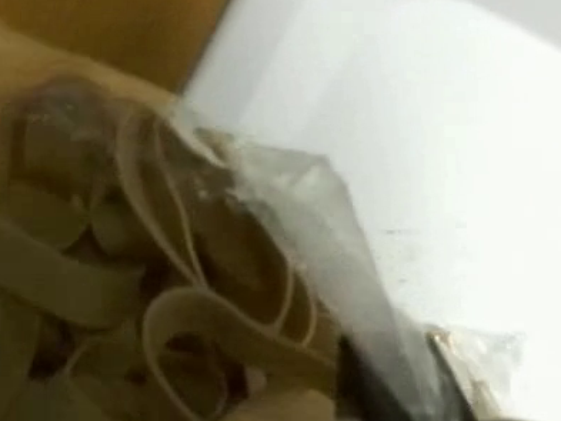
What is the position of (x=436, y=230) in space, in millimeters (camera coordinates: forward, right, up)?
(363, 53, -7)

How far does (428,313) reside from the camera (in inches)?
14.54

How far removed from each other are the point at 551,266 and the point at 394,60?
0.09 meters

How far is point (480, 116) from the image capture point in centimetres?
35.3

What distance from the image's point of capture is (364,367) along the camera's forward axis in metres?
0.15

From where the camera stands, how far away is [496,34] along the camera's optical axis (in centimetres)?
34.6

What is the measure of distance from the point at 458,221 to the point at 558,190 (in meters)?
0.03

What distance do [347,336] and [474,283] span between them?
213mm

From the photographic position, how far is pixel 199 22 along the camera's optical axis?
50.8 centimetres

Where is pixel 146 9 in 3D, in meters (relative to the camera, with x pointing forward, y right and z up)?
(0.510, -0.065, 0.096)

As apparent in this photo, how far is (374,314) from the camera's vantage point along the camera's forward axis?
0.538 ft

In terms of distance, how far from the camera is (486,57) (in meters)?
0.35

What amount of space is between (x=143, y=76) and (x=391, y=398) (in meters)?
0.40

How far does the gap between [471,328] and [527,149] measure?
2.56 inches

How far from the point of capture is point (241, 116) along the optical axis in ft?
1.16

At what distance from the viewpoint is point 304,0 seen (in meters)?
0.34

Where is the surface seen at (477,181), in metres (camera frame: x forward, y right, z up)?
(0.359, 0.066, 0.009)
